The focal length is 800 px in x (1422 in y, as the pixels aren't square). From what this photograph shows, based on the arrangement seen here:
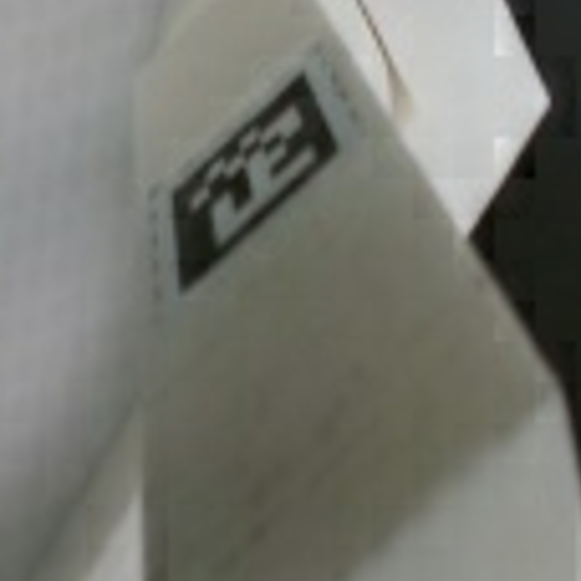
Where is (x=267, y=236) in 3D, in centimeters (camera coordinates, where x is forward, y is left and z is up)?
(9.1, 0.3, 0.3)

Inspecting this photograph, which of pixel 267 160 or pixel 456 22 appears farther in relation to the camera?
pixel 456 22

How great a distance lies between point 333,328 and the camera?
74 mm

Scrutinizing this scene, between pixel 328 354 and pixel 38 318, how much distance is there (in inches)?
5.32

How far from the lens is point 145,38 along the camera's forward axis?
181mm

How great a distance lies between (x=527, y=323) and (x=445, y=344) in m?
0.157

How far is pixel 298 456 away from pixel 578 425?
176mm

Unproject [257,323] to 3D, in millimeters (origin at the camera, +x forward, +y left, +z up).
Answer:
(82, 3, -2)

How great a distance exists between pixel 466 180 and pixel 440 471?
0.385 ft

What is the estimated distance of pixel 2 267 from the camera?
7.38 inches

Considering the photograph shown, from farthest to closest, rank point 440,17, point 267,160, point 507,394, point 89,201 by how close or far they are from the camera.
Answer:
1. point 89,201
2. point 440,17
3. point 267,160
4. point 507,394

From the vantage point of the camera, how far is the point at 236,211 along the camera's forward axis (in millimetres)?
98

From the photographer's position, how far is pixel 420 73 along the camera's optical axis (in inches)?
6.48

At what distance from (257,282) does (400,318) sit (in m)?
0.021

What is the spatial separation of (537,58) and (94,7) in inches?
4.17

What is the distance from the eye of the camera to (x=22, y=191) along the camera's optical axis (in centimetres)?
18.4

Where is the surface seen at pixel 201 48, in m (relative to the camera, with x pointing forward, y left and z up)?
(0.140, 0.016, 0.024)

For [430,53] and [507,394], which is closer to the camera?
[507,394]

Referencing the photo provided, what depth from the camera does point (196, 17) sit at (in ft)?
0.495

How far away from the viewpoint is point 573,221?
0.689 feet

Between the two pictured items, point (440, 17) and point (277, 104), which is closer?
point (277, 104)

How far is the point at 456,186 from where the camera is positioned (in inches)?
6.73

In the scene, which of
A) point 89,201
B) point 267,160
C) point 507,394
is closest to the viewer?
point 507,394
